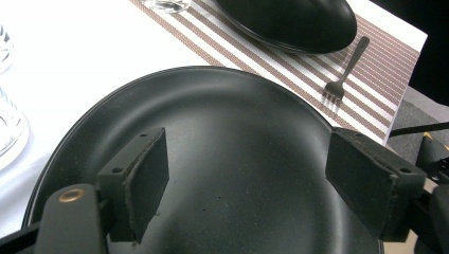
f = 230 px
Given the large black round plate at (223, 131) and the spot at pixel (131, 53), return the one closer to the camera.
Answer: the large black round plate at (223, 131)
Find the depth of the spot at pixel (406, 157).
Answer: 1203 millimeters
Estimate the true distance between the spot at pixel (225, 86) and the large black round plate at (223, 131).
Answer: 40 millimeters
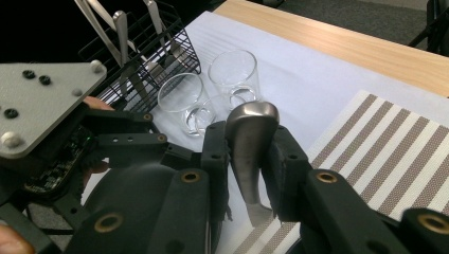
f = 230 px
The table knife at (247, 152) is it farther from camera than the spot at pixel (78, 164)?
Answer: no
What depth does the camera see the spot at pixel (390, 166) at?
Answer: 287 millimeters
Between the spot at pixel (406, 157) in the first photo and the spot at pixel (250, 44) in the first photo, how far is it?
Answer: 1338 millimeters
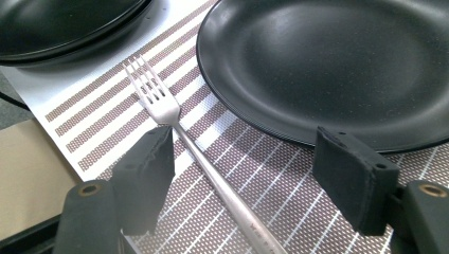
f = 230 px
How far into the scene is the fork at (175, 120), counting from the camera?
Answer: 178 millimeters
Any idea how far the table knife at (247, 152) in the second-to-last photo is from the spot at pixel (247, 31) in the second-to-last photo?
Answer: 457 millimeters
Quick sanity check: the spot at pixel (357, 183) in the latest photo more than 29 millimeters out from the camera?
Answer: yes
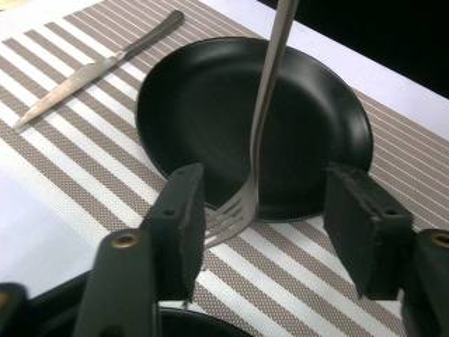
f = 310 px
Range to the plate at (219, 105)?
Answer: 292 millimeters
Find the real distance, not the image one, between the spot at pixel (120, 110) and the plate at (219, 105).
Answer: 92 millimeters
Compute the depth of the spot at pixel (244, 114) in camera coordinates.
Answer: 290 millimeters
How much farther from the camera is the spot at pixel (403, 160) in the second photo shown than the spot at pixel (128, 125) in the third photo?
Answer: 104 millimeters
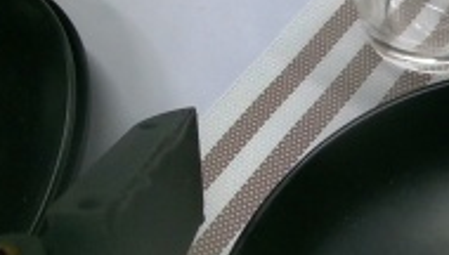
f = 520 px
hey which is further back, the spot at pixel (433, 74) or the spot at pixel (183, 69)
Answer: the spot at pixel (183, 69)
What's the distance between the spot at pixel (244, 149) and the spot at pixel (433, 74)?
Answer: 84 millimeters
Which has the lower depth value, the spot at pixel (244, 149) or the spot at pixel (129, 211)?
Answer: the spot at pixel (129, 211)
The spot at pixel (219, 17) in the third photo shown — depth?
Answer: 208 millimeters
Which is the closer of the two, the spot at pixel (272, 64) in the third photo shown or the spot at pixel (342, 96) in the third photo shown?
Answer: the spot at pixel (342, 96) in the third photo shown
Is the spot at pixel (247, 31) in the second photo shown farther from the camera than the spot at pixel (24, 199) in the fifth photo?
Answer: yes
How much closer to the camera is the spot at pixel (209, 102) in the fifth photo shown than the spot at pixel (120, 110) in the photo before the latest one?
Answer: 48 millimeters
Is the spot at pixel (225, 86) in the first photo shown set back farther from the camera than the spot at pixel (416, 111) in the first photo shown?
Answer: no
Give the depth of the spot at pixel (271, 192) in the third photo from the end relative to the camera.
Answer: 140 millimeters
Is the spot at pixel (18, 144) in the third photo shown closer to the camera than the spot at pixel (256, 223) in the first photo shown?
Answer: no
